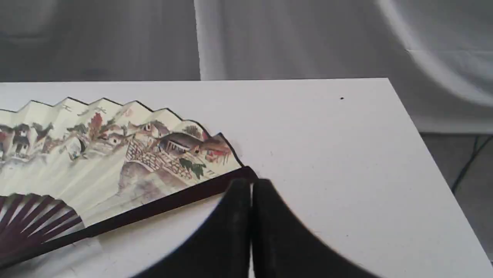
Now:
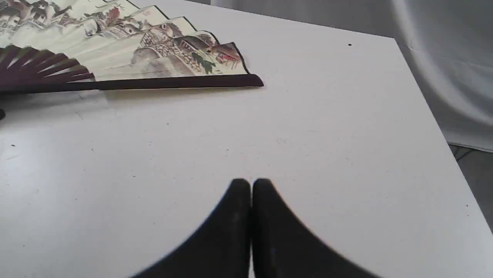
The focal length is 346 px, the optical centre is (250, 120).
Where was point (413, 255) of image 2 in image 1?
out of view
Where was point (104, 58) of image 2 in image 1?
[90, 189]
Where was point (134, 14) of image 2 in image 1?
[117, 118]
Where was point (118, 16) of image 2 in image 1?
[101, 123]
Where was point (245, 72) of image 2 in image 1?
[238, 164]
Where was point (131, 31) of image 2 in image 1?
[115, 141]
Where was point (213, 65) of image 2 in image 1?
[203, 166]
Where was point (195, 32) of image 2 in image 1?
[181, 124]
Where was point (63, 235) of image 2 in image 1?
out of view
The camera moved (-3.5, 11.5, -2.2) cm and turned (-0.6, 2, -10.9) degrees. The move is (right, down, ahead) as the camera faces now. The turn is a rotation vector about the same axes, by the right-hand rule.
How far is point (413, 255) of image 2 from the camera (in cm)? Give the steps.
In image 1: out of view, so can't triangulate
Depth by eye ≈ 30.2 cm
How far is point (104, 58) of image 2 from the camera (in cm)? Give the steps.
In image 1: (90, 189)
Lens distortion: small
Without the rotation = (90, 189) rotated by (0.6, -2, 10.9) degrees = (65, 153)
Disparity in y = 153 - 58 = 95 px
Pixels from centre = 153 - 120 = 33 px
Depth = (focal length × move down - pixels from centre × move ahead) / disparity = (346 × 11.5 - 33 × (-2.2)) / 95 = (3979 - (-72.6)) / 95 = 4051.6 / 95 = 42.6 cm
